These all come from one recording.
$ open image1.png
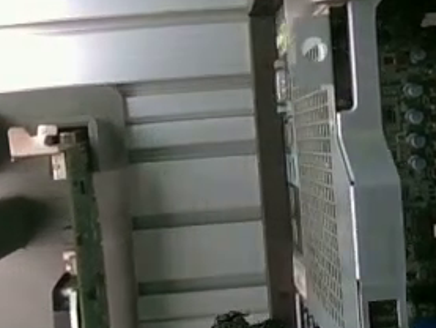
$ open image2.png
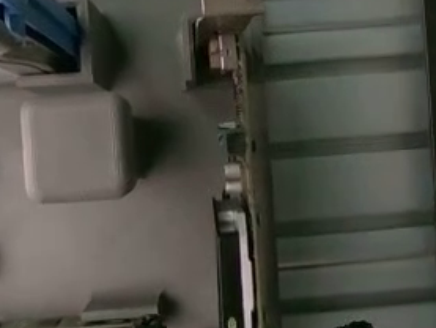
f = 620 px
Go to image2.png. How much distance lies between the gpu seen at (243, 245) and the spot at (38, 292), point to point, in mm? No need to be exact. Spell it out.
One hundred twenty-seven millimetres.

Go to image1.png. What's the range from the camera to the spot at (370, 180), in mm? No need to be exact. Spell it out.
Two hundred five millimetres.

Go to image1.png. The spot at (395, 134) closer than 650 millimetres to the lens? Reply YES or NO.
YES.

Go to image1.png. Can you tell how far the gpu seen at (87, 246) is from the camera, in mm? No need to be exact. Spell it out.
Three hundred seven millimetres.

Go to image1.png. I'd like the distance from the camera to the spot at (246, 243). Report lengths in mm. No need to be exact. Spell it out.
Three hundred seventy-two millimetres.

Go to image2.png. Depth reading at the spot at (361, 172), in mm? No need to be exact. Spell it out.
Three hundred fourteen millimetres.

